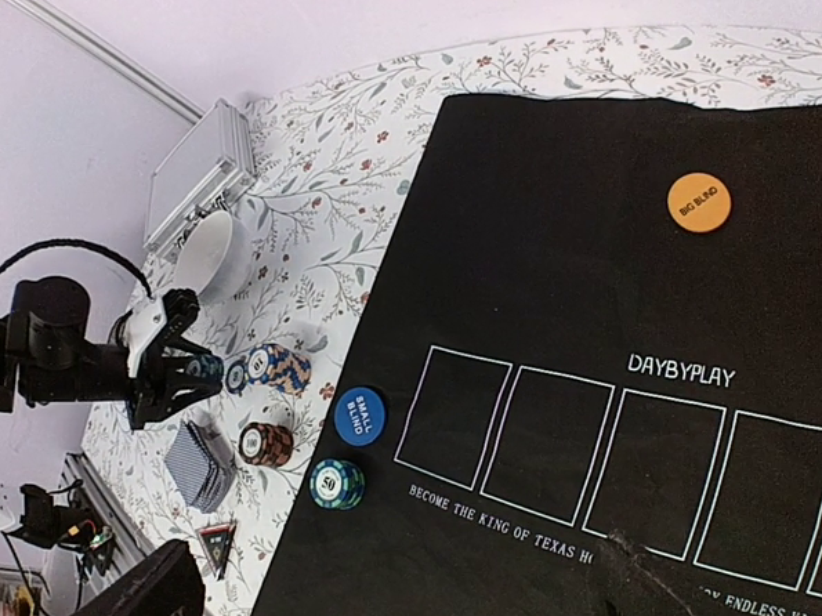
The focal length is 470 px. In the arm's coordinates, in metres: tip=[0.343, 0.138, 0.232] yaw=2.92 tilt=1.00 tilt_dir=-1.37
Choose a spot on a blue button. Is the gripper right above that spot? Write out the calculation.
Blue button: pixel (361, 413)
Going straight down, the gripper lands at: (586, 531)
Offset right in the picture ~ -0.169 m
Offset up in the picture ~ 0.108 m
Picture right, in the arm's axes = (cos(yaw), sin(yaw)) = (cos(2.92), sin(2.92)) = (-0.976, 0.220)
Picture up, in the arm's axes = (-sin(yaw), cos(yaw)) = (-0.220, -0.976)
Move = offset right * picture right + offset up * picture up = -0.169 * (-0.976, 0.220) + 0.108 * (-0.220, -0.976) = (0.141, -0.143) m
Goal = tip + move = (0.343, 0.138) + (0.141, -0.143) = (0.484, -0.005) m
Distance to move = sqrt(0.141**2 + (-0.143)**2) = 0.201 m
Lined up (within 0.02 m)? 0.201 >= 0.02, so no
